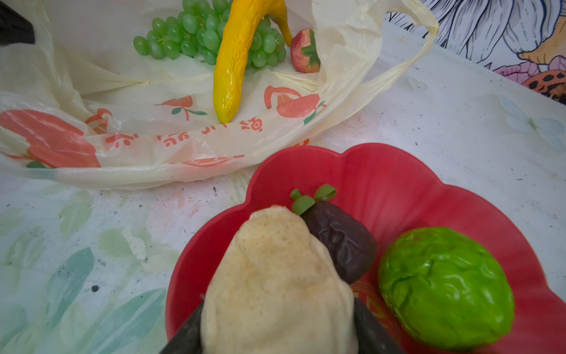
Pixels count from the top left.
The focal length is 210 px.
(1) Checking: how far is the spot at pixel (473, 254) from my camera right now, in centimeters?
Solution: approx. 12.1 cm
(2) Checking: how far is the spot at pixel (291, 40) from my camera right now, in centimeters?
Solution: approx. 31.6 cm
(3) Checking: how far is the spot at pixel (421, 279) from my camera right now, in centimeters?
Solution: approx. 12.4 cm
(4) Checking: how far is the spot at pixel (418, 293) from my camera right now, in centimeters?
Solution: approx. 12.4 cm
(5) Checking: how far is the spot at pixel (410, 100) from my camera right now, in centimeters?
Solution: approx. 32.0 cm
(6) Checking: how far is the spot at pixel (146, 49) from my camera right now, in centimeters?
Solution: approx. 26.7 cm
